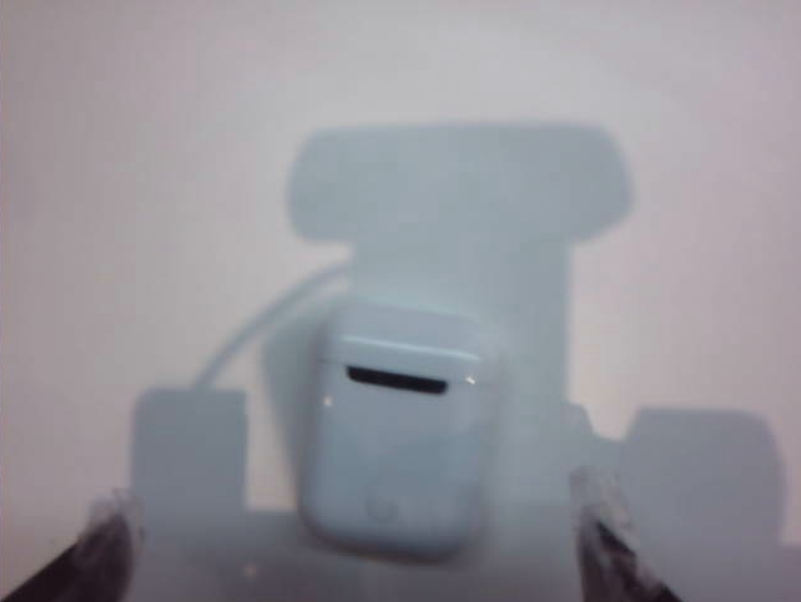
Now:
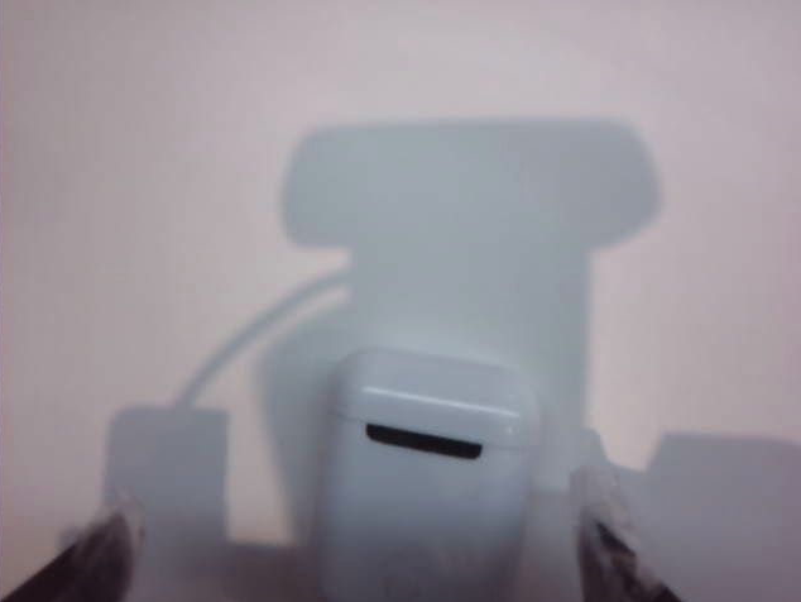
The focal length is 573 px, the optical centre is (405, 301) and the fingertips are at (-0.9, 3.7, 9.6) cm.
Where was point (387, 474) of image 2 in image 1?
[365, 410]
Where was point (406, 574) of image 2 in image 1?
[384, 496]
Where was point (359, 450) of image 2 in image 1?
[341, 390]
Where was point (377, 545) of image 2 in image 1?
[358, 472]
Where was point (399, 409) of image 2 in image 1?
[375, 352]
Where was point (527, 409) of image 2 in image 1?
[487, 353]
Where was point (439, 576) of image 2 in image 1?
[412, 497]
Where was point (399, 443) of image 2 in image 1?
[376, 382]
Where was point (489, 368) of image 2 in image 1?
[455, 318]
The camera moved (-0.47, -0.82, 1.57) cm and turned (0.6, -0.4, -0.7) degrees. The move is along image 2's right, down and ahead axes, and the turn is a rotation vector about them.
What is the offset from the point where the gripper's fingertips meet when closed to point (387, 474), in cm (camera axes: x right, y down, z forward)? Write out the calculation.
Same point in image 1: (365, 410)
Lens distortion: small
Corrected for the turn = (365, 410) rotated by (-0.6, 0.4, 0.7) degrees = (368, 416)
Shift in y = 416 - 474 = -58 px
Pixels from centre = 416 - 301 = 115 px
Depth = (focal length × move down - pixels from centre × move ahead) / shift = (573 × (-0.82) - 115 × 1.57) / (-58) = (-469.86 - 180.55) / (-58) = -650.41 / (-58) = 11.2 cm
Right of the camera = (x - centre x) × depth / focal length = (387 - 405) × 11.2 / 573 = -0.4 cm
Down from the camera = (y - centre y) × depth / focal length = (474 - 301) × 11.2 / 573 = 3.4 cm
From the fingertips = (right, down, depth) - fingertips = (-0.4, 3.4, 11.2) - (-0.9, 3.7, 9.6) = (0.5, -0.3, 1.6) cm
If I closed now, would that point be between the fingertips? no
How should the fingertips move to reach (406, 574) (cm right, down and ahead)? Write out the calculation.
Same point in image 1: (384, 496)
Lens distortion: small
Corrected for the turn = (384, 496) rotated by (-0.6, 0.4, 0.7) degrees = (386, 502)
Shift in y = 502 - 574 = -72 px
Pixels from centre = 502 - 301 = 201 px
Depth = (focal length × move down - pixels from centre × move ahead) / shift = (573 × (-0.82) - 201 × 1.57) / (-72) = (-469.86 - 315.57) / (-72) = -785.43 / (-72) = 10.9 cm
Right of the camera = (x - centre x) × depth / focal length = (406 - 405) × 10.9 / 573 = 0.0 cm
Down from the camera = (y - centre y) × depth / focal length = (574 - 301) × 10.9 / 573 = 5.2 cm
From the fingertips = (right, down, depth) - fingertips = (0.0, 5.2, 10.9) - (-0.9, 3.7, 9.6) = (0.9, 1.5, 1.3) cm
If I closed now, would that point be between the fingertips? no
